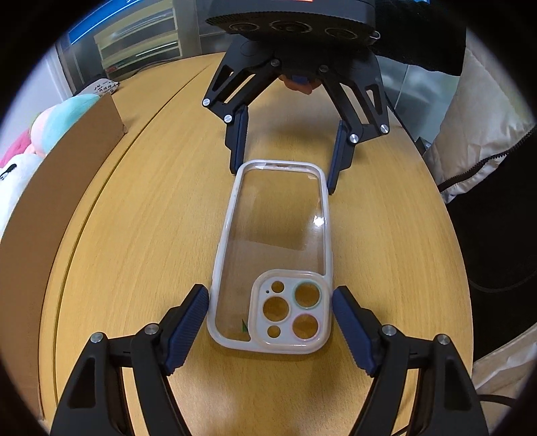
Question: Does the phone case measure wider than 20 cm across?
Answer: No.

